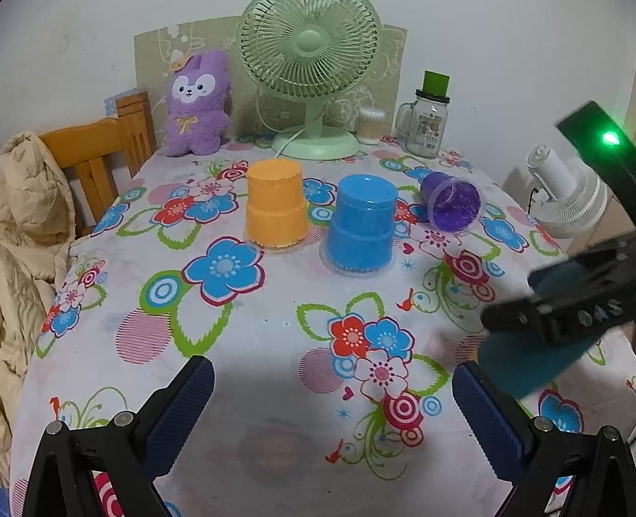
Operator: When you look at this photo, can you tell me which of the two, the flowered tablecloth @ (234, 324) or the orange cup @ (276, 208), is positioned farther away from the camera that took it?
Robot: The orange cup
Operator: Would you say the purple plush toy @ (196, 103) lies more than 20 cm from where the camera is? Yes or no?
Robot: Yes
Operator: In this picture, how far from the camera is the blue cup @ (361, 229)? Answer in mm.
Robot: Around 242 mm
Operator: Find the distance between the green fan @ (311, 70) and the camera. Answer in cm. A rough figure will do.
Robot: Around 36 cm
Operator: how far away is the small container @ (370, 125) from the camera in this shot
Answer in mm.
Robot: Around 554 mm
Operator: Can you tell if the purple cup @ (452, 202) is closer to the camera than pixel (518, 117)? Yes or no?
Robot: Yes
